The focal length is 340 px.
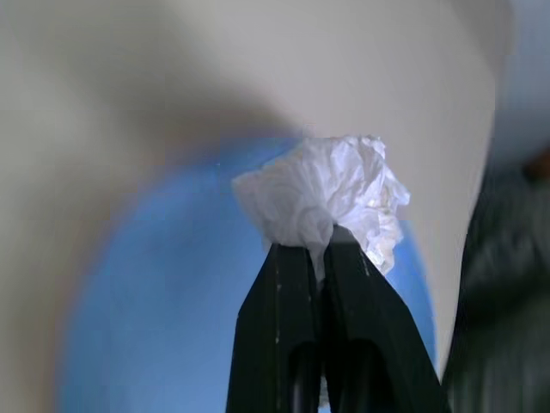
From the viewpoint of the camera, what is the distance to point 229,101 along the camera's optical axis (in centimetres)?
18.9

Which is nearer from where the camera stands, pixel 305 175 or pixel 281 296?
pixel 281 296

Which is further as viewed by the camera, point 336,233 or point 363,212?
point 363,212

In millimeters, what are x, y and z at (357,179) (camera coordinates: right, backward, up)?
(26, -105, 8)

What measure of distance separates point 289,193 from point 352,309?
0.118 ft

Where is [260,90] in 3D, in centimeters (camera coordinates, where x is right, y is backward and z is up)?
(-0.7, -20.5, 7.0)

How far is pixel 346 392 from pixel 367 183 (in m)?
0.06

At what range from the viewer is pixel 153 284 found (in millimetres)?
128

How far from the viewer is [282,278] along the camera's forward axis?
6.9 cm

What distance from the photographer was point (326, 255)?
2.93 inches

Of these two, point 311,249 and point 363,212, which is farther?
point 363,212

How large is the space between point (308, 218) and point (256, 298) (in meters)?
0.02

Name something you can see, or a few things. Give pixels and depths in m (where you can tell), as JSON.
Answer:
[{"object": "blue plate", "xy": [172, 301]}, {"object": "white tissue", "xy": [322, 200], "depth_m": 0.091}]

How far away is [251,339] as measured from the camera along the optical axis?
61 millimetres

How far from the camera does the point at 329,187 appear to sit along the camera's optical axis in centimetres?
9.7

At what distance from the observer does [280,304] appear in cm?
6.4

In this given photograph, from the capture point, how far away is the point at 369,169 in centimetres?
10.8
